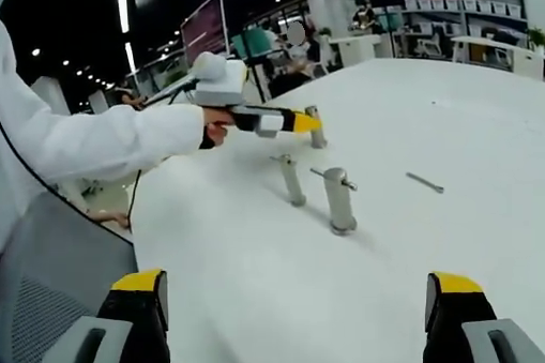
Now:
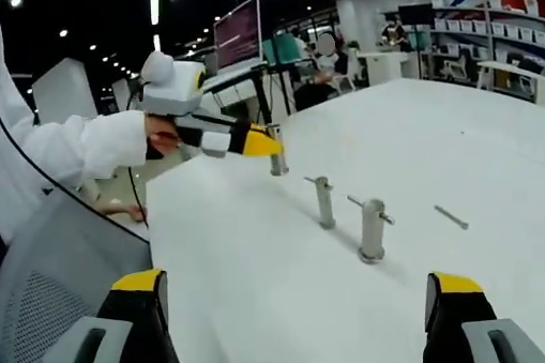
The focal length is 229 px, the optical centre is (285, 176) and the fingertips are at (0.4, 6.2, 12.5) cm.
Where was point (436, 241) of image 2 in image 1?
[409, 208]
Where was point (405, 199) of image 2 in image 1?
[375, 170]
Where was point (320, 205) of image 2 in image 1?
[287, 182]
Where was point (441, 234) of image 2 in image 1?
[414, 200]
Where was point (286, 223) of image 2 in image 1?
[258, 204]
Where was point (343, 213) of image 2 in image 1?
[309, 187]
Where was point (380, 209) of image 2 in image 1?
[342, 176]
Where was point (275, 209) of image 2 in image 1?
[246, 192]
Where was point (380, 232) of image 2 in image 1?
[348, 202]
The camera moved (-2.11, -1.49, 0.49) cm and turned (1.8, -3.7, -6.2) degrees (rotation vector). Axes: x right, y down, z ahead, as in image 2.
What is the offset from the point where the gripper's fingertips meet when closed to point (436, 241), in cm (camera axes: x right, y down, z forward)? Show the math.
Same point in image 1: (409, 208)
Lens distortion: too large to triangulate
Depth ≈ 19.4 cm
Right of the camera ≈ 15.7 cm
Down from the camera ≈ 6.8 cm
From the fingertips = (right, down, depth) - fingertips = (15.7, 6.8, 19.4) - (0.4, 6.2, 12.5) = (15.3, 0.6, 6.9) cm
Would closing now pinch that exact spot? no
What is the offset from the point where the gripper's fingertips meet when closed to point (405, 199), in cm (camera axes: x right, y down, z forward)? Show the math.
Same point in image 1: (375, 170)
Lens distortion: too large to triangulate
Depth ≈ 26.2 cm
Right of the camera ≈ 15.3 cm
Down from the camera ≈ 3.0 cm
From the fingertips = (right, down, depth) - fingertips = (15.3, 3.0, 26.2) - (0.4, 6.2, 12.5) = (14.9, -3.2, 13.7) cm
Would closing now pinch that exact spot? no
